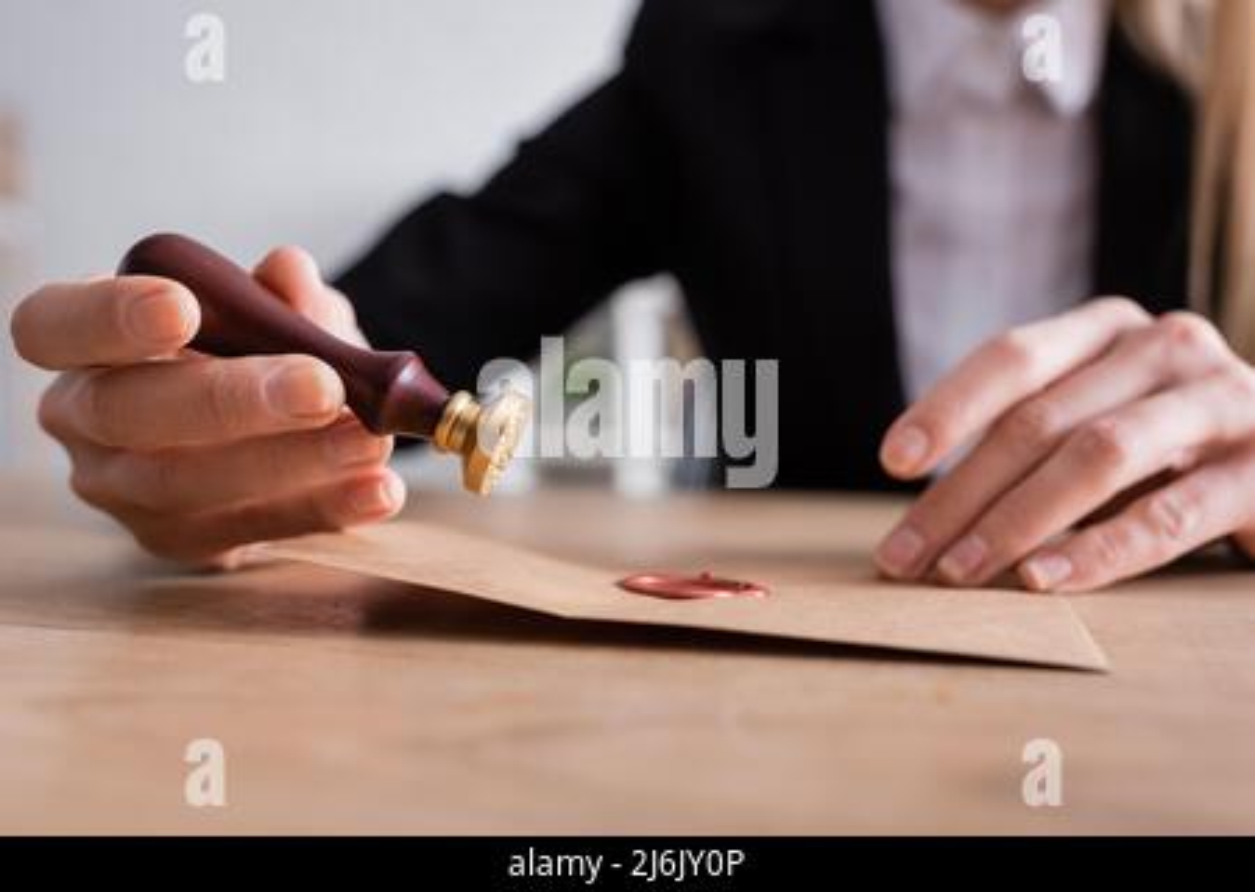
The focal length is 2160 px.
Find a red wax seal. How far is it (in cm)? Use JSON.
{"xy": [690, 586], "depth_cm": 45.4}
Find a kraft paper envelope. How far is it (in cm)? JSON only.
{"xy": [768, 614], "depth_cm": 41.1}
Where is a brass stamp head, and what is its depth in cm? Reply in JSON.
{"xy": [483, 436], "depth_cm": 42.3}
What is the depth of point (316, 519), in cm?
47.0
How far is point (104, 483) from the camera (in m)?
0.489
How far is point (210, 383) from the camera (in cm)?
43.7
